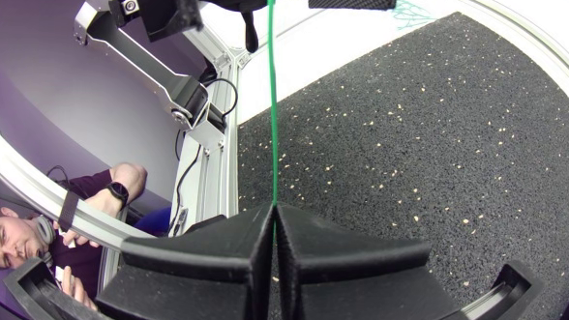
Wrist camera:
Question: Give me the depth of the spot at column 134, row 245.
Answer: Approx. 3.7 cm.

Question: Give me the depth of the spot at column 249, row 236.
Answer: Approx. 6.1 cm.

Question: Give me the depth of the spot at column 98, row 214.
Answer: Approx. 15.8 cm.

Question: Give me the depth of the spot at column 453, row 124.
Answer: Approx. 22.1 cm.

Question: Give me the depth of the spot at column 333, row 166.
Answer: Approx. 29.5 cm.

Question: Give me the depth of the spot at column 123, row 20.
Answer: Approx. 7.9 cm.

